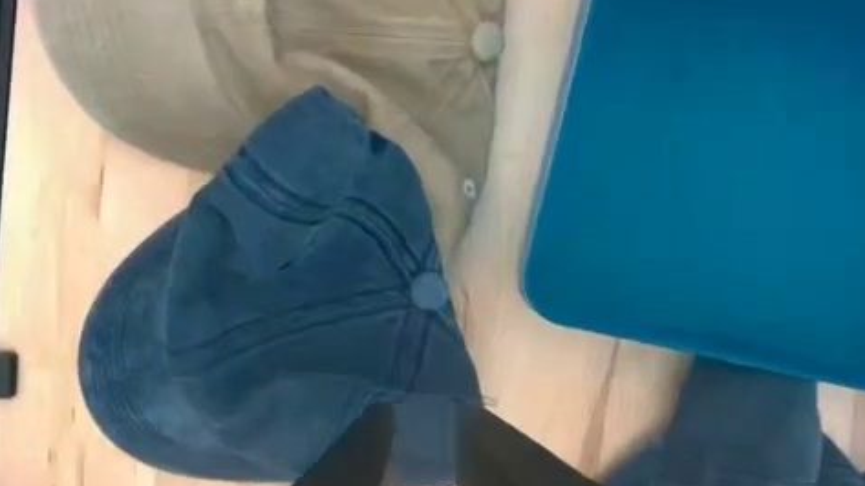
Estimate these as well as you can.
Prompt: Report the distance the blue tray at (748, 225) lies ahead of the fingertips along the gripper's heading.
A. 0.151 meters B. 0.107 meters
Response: A

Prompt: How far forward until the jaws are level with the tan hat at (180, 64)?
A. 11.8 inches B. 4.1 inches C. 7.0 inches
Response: C

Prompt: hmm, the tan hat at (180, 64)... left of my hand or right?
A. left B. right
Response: A

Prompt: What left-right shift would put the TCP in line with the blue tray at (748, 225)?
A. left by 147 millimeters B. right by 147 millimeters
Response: B

